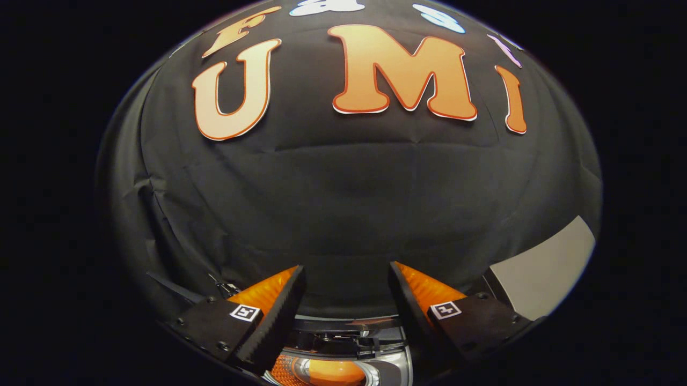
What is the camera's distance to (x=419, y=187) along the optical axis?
441mm

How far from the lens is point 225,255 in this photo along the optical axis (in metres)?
0.598

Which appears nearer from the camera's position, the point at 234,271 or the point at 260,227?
the point at 260,227

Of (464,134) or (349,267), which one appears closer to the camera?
(464,134)

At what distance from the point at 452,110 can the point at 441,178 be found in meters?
0.221

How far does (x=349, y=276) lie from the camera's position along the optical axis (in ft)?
2.011

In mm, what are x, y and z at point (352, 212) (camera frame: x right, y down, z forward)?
(13, 39, 479)

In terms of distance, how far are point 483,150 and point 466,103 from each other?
0.168 meters

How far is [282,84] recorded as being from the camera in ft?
1.026

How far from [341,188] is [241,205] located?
325 mm

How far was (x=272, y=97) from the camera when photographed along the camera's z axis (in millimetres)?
329

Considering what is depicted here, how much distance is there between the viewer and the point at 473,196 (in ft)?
1.494

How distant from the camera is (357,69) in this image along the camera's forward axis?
0.298m

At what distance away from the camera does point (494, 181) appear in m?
0.433

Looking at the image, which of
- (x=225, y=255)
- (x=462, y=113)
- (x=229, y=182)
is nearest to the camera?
(x=462, y=113)

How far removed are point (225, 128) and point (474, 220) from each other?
848 millimetres

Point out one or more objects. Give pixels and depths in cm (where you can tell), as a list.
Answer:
- grey panel (542, 273)
- black cloth wall (343, 204): 46.8 cm

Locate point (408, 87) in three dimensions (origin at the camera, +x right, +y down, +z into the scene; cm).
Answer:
(14.3, -30.8, 31.5)
